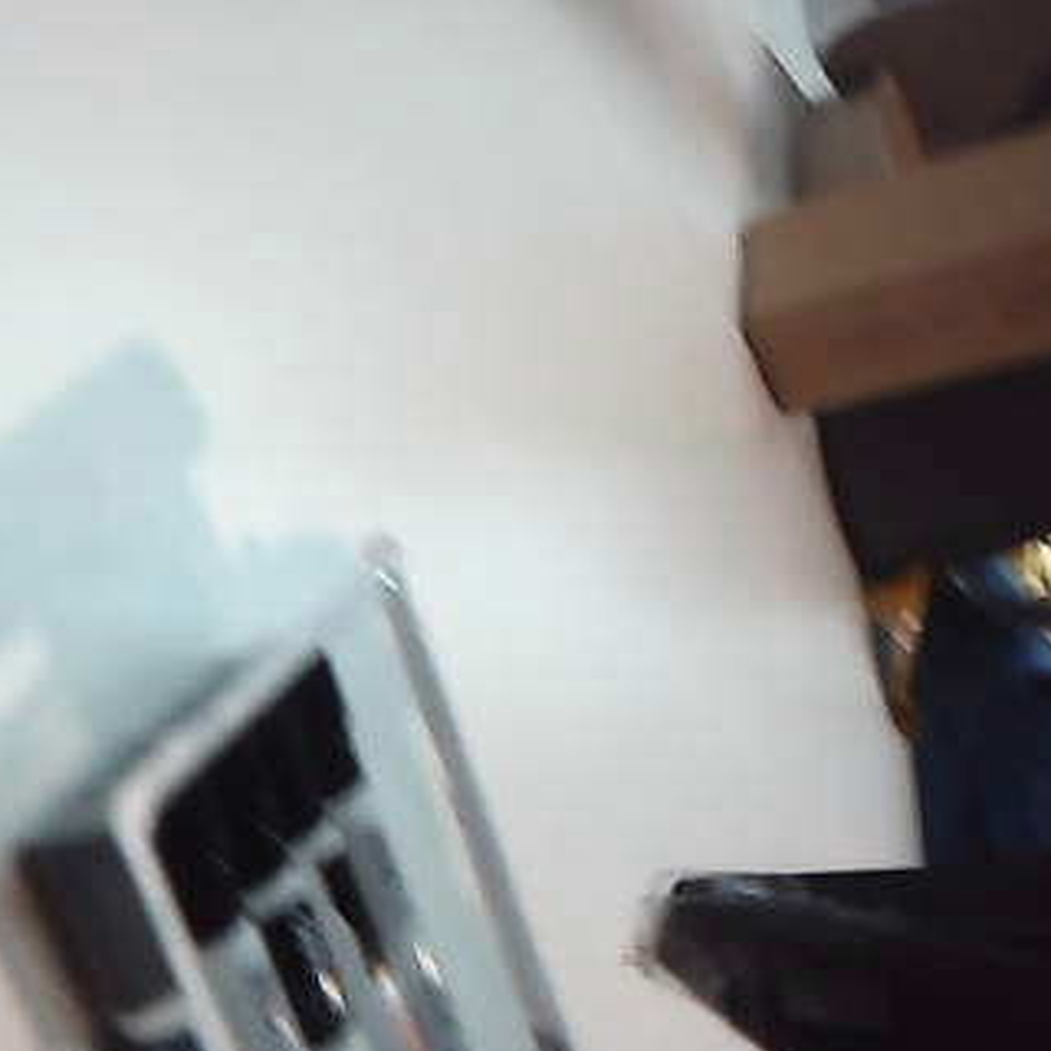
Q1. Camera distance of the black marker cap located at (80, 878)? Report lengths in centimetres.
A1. about 22.3 centimeters

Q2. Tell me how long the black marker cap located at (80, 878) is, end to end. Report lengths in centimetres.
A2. about 2.8 centimeters

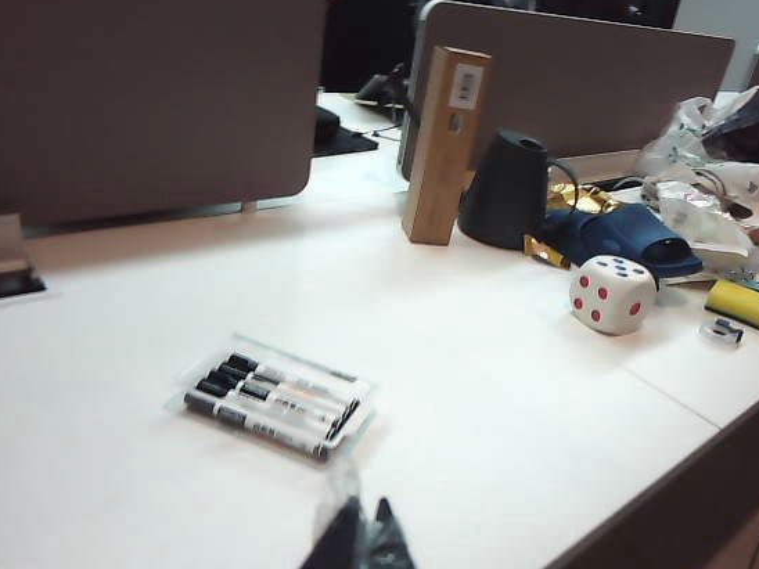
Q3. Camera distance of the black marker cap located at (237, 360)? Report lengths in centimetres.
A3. about 62.0 centimeters

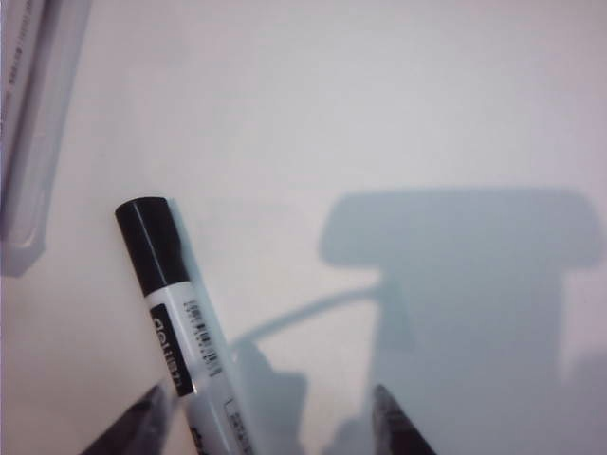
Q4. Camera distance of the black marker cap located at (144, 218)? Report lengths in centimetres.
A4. about 13.8 centimeters

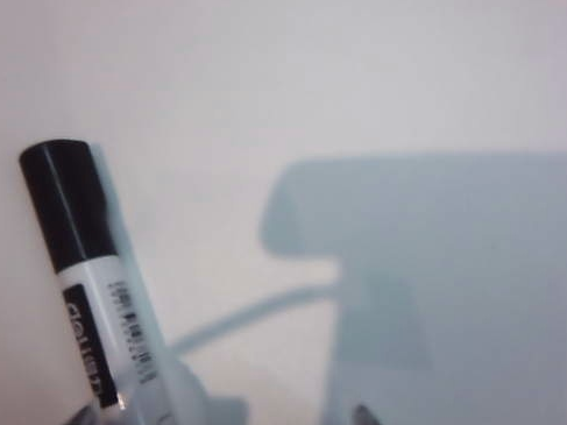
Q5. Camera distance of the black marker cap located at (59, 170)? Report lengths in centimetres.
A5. about 12.6 centimeters

